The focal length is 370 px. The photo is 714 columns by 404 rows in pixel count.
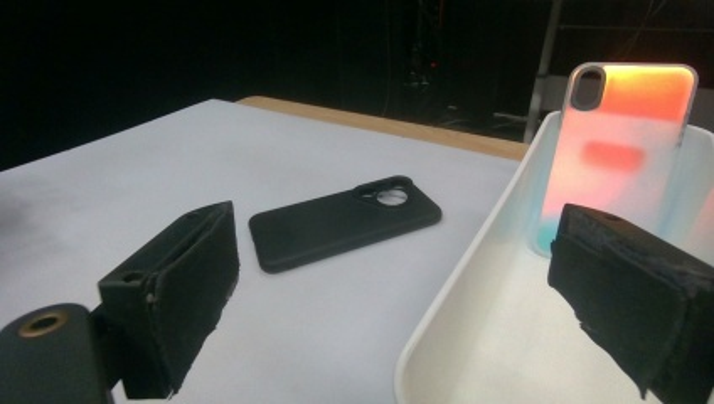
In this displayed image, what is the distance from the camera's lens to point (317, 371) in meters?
0.213

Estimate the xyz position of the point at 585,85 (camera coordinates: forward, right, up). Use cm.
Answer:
(26.6, 16.8, 8.5)

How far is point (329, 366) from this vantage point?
0.215 meters

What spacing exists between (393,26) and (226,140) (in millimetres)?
1157

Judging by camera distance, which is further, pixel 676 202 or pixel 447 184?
pixel 447 184

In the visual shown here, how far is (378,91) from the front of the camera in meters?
1.594

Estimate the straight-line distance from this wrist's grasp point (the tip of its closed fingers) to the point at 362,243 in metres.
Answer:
0.191

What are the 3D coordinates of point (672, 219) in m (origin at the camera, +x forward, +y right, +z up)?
(0.247, 0.216, -0.013)

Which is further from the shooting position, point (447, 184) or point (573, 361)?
point (447, 184)

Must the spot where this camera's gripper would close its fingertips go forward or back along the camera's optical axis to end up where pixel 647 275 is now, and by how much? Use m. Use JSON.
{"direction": "back", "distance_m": 0.045}

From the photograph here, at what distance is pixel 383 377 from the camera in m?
0.207

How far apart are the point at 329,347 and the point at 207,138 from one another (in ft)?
1.292

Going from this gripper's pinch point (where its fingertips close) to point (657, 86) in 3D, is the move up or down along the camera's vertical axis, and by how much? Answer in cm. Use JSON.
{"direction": "up", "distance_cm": 8.4}

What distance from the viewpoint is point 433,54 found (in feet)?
6.496

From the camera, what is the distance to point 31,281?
28.9cm

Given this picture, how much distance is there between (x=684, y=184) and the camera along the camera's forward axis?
24.5cm

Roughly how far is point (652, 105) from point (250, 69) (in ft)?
4.953

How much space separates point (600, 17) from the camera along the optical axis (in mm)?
1440

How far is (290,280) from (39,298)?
7.44 inches

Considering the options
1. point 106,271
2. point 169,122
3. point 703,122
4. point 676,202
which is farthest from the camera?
point 703,122

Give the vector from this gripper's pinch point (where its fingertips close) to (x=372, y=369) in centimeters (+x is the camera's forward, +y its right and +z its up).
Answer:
(9.9, 0.1, -9.1)

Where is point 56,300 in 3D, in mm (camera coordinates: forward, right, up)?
(270, -223, -74)

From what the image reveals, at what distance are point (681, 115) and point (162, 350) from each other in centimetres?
32.1

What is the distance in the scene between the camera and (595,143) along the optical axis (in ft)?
0.860

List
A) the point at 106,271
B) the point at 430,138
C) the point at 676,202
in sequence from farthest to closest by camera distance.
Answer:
the point at 430,138 → the point at 106,271 → the point at 676,202

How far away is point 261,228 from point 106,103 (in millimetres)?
1005

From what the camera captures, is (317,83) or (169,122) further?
(317,83)
